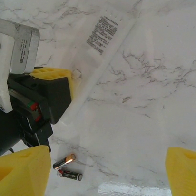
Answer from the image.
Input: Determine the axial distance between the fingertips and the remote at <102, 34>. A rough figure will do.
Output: 18 cm.
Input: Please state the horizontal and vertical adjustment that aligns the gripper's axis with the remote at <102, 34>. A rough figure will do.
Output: Left: 1 cm, up: 3 cm.
